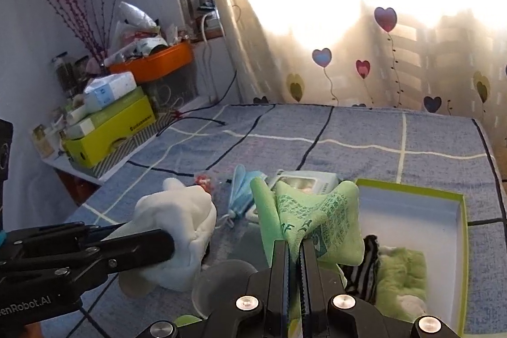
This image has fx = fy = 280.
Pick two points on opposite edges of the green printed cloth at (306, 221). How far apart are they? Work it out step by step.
True size ≈ 5.4 cm
Edge pixels: (259, 221), (359, 221)
Size in the image = 359 - 259 = 100 px
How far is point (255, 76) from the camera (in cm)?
69.4
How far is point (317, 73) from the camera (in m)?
0.628
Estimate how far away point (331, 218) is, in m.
0.137
